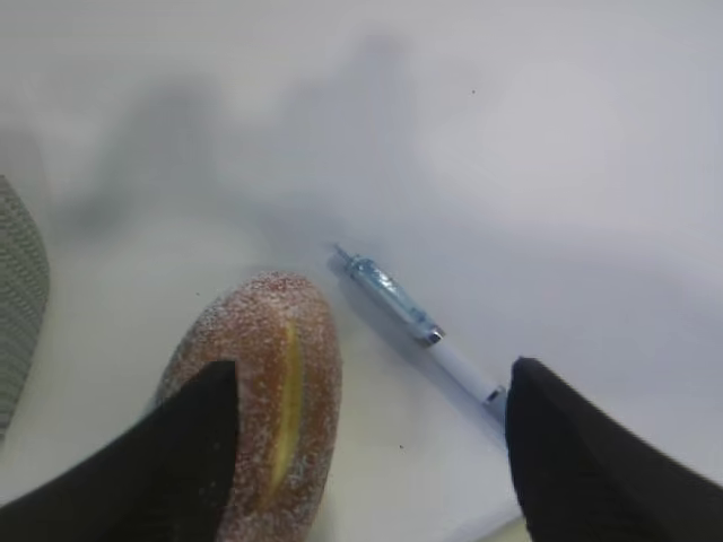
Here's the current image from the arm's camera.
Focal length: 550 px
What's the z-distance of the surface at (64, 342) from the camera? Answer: ~24.0 cm.
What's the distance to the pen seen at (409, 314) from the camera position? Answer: ~23.9 cm.
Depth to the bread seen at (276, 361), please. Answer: ~17.9 cm.
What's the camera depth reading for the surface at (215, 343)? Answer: ~18.0 cm.
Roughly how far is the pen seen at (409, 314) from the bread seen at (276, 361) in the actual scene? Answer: ~7.7 cm.
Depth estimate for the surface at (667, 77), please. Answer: ~30.8 cm.
